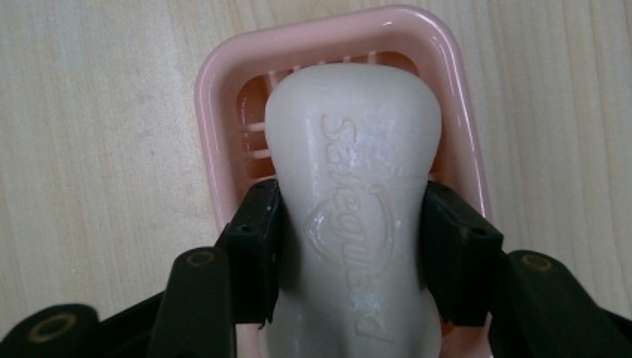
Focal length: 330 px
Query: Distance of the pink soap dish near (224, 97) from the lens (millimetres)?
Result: 101 mm
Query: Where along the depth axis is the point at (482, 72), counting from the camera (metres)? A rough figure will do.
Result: 0.13 m
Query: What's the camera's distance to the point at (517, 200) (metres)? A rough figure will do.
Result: 0.13 m
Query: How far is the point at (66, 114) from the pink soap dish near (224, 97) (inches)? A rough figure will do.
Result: 3 in
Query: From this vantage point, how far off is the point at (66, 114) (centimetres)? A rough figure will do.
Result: 13 cm
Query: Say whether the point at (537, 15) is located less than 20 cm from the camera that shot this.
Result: yes
